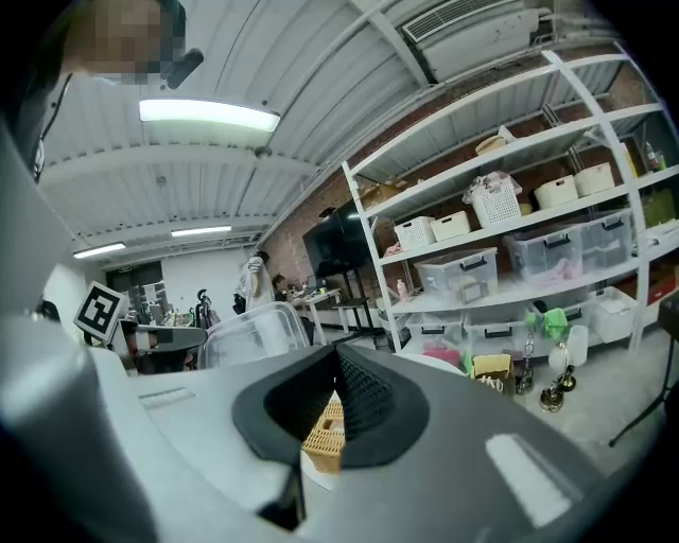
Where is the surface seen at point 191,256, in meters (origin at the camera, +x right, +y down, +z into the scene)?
(-4.133, -0.354, 3.756)

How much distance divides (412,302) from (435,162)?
1411 mm

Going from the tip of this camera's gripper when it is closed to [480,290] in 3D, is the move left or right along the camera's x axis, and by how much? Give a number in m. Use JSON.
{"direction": "right", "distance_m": 0.920}

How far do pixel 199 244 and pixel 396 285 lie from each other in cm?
497.4

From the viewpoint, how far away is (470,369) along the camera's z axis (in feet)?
2.472

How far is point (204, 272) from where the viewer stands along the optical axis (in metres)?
3.930

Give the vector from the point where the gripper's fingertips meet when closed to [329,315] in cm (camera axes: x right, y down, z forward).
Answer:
(-7.8, 82.7, 280.5)

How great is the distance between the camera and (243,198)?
2747 mm

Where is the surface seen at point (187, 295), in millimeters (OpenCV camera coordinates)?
(-4114, 761, 3548)

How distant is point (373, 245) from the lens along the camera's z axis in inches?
52.47

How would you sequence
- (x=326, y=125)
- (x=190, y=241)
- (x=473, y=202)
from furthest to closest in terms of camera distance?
(x=190, y=241) → (x=326, y=125) → (x=473, y=202)

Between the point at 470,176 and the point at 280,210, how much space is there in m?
3.782

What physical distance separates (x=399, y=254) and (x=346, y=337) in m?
1.424

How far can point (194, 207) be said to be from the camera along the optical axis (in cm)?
235.4

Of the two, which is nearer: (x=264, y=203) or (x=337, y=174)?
(x=337, y=174)

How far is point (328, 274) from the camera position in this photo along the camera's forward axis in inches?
85.02

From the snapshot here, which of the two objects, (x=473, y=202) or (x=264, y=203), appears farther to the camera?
(x=264, y=203)

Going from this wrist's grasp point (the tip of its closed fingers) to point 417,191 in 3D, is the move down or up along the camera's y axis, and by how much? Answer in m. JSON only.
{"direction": "up", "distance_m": 0.587}

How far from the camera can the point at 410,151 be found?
114.8 centimetres

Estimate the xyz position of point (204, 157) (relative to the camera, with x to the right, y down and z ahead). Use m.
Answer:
(-1.511, -1.293, 1.338)

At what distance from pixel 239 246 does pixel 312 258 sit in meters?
3.561

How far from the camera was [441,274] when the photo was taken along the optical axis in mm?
856

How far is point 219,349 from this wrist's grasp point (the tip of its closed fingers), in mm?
210

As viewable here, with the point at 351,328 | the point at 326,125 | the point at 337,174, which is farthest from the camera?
the point at 351,328

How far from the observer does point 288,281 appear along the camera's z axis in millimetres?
3844

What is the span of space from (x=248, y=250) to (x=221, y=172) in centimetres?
323.9

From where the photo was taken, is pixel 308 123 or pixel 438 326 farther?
pixel 308 123
